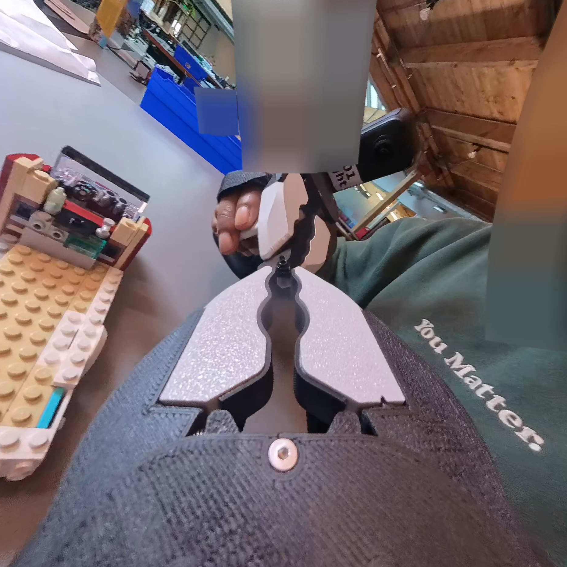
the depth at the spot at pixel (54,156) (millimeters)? Approximately 227 mm.
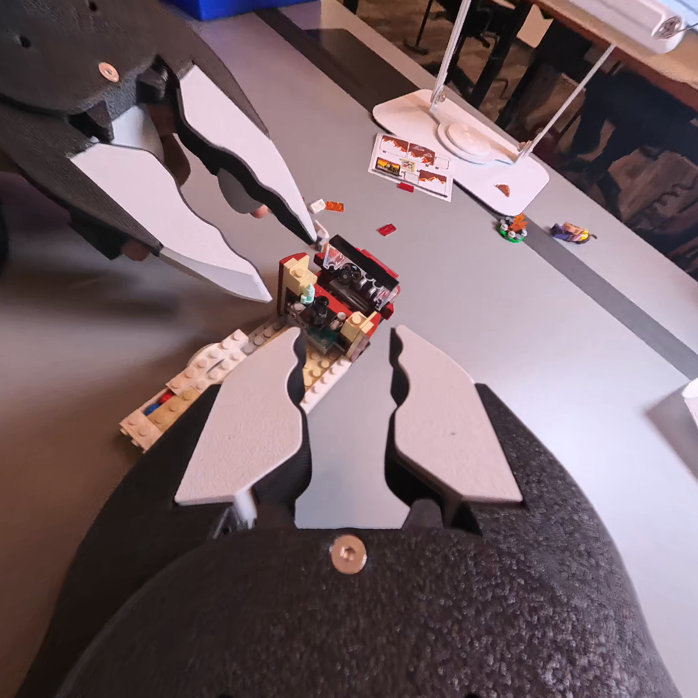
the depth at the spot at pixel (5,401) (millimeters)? Approximately 150 mm.
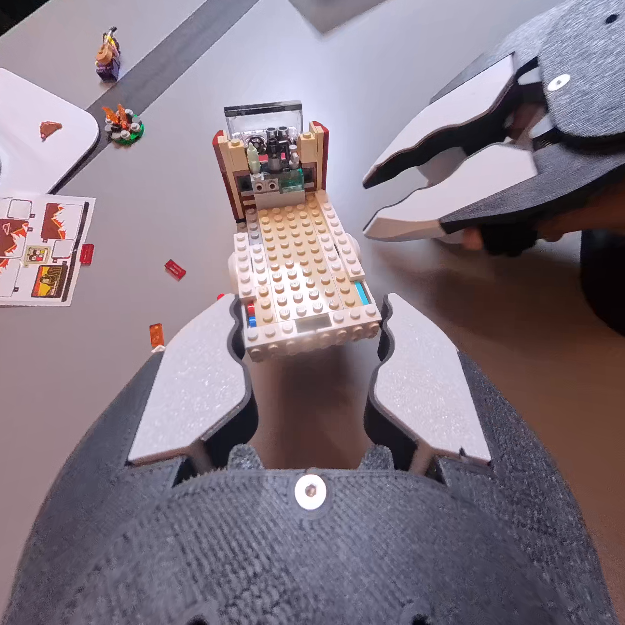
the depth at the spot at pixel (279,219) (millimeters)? Approximately 164 mm.
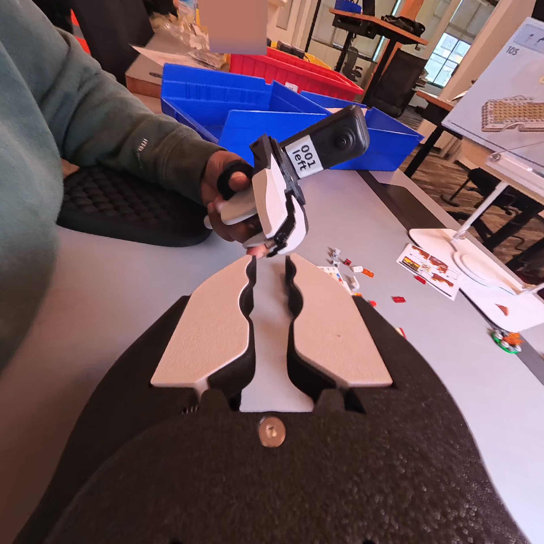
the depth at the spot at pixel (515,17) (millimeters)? Approximately 3074 mm.
